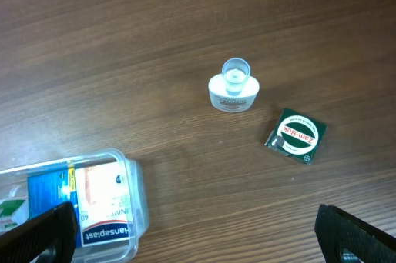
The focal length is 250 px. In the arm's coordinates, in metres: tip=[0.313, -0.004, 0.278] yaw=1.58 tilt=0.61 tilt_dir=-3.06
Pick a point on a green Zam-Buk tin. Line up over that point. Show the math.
Green Zam-Buk tin: at (296, 136)
Going straight down, the gripper lands at: (214, 180)
Offset right in the picture ~ 0.119 m
Offset up in the picture ~ 0.063 m
Picture right, in the arm's axes = (cos(yaw), sin(yaw)) = (cos(1.58), sin(1.58)) = (-0.009, 1.000)
Picture up, in the arm's axes = (-sin(yaw), cos(yaw)) = (-1.000, -0.009)
Move = offset right * picture right + offset up * picture up = 0.119 * (-0.009, 1.000) + 0.063 * (-1.000, -0.009) = (-0.064, 0.118) m
Target = tip + move = (0.313, -0.004) + (-0.064, 0.118) = (0.249, 0.114) m
Length of the move = sqrt((-0.064)**2 + 0.118**2) = 0.134 m
Already lined up (within 0.02 m)? 0.134 >= 0.02, so no
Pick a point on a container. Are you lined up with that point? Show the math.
Container: at (135, 187)
Going straight down, the gripper lands at: (214, 180)
Offset right in the picture ~ -0.112 m
Offset up in the picture ~ -0.010 m
Picture right, in the arm's axes = (cos(yaw), sin(yaw)) = (cos(1.58), sin(1.58)) = (-0.009, 1.000)
Picture up, in the arm's axes = (-sin(yaw), cos(yaw)) = (-1.000, -0.009)
Move = offset right * picture right + offset up * picture up = -0.112 * (-0.009, 1.000) + (-0.010) * (-1.000, -0.009) = (0.011, -0.112) m
Target = tip + move = (0.313, -0.004) + (0.011, -0.112) = (0.324, -0.116) m
Length of the move = sqrt(0.011**2 + (-0.112)**2) = 0.113 m
Lined up (within 0.02 m)? 0.113 >= 0.02, so no
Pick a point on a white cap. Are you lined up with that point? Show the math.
White cap: at (233, 90)
Going straight down, the gripper lands at: (214, 180)
Offset right in the picture ~ 0.025 m
Offset up in the picture ~ 0.108 m
Picture right, in the arm's axes = (cos(yaw), sin(yaw)) = (cos(1.58), sin(1.58)) = (-0.009, 1.000)
Picture up, in the arm's axes = (-sin(yaw), cos(yaw)) = (-1.000, -0.009)
Move = offset right * picture right + offset up * picture up = 0.025 * (-0.009, 1.000) + 0.108 * (-1.000, -0.009) = (-0.108, 0.024) m
Target = tip + move = (0.313, -0.004) + (-0.108, 0.024) = (0.205, 0.020) m
Length of the move = sqrt((-0.108)**2 + 0.024**2) = 0.111 m
Lined up (within 0.02 m)? 0.111 >= 0.02, so no
